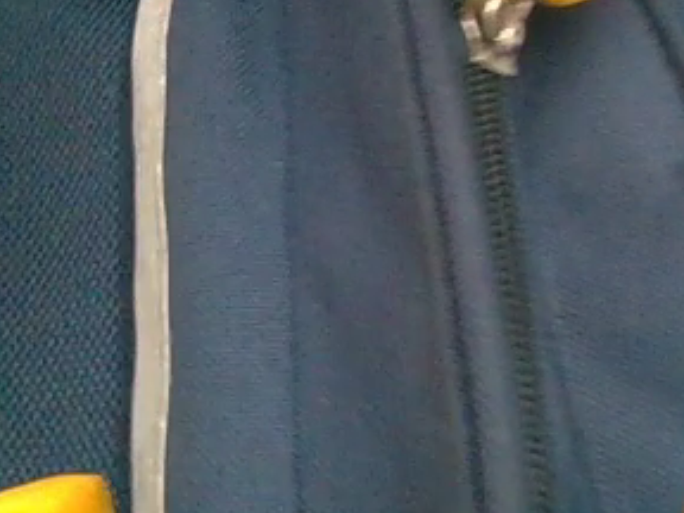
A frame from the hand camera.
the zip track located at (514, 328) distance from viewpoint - 0.123 m
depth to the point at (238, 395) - 0.141 m
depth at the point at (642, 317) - 0.137 m
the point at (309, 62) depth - 0.155 m
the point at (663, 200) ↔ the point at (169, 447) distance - 0.083 m
